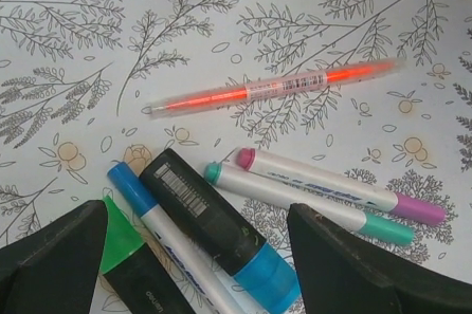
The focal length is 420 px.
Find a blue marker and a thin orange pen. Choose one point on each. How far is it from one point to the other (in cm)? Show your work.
Blue marker: at (177, 244), depth ≈ 22.0 cm
Thin orange pen: at (312, 80), depth ≈ 23.4 cm
Gap in the image plane ≈ 11.7 cm
Depth gap = 23.4 − 22.0 = 1.4 cm
Total distance = √(gap in the image plane² + depth gap²) = √(11.7² + 1.4²) = 11.8 cm
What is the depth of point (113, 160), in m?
0.231
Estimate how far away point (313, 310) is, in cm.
11.9
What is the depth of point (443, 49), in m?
0.258
